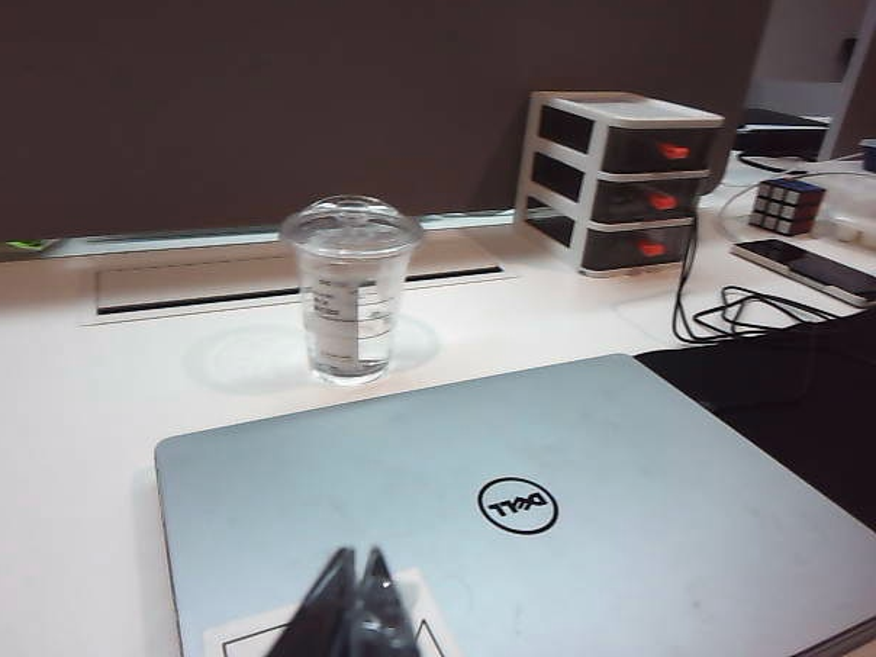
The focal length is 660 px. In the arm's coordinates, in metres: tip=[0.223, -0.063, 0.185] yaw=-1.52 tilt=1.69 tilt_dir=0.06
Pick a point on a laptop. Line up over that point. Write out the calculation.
Laptop: pixel (575, 511)
Where the gripper would land: below the image
Error right in the image ≈ 0.087 m
Error up in the image ≈ 0.194 m
Image right, in the arm's axes = (cos(yaw), sin(yaw)) = (cos(-1.52), sin(-1.52)) = (0.051, -0.999)
Image up, in the arm's axes = (-sin(yaw), cos(yaw)) = (0.999, 0.051)
Move = error right · image right + error up · image up = 0.087 · (0.051, -0.999) + 0.194 · (0.999, 0.051) = (0.198, -0.077) m
New position = tip + move = (0.223, -0.063) + (0.198, -0.077) = (0.421, -0.140) m
Distance to move = √(0.198² + (-0.077)²) = 0.212 m
Lined up before the move (within 0.02 m)? 0.212 ≥ 0.02, so no
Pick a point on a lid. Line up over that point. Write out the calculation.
Lid: pixel (343, 225)
Where the gripper would land: below the image
Error right in the image ≈ -0.047 m
Error up in the image ≈ 0.350 m
Image right, in the arm's axes = (cos(yaw), sin(yaw)) = (cos(-1.52), sin(-1.52)) = (0.051, -0.999)
Image up, in the arm's axes = (-sin(yaw), cos(yaw)) = (0.999, 0.051)
Move = error right · image right + error up · image up = -0.047 · (0.051, -0.999) + 0.350 · (0.999, 0.051) = (0.347, 0.065) m
New position = tip + move = (0.223, -0.063) + (0.347, 0.065) = (0.570, 0.002) m
Distance to move = √(0.347² + 0.065²) = 0.353 m
Lined up before the move (within 0.02 m)? 0.353 ≥ 0.02, so no
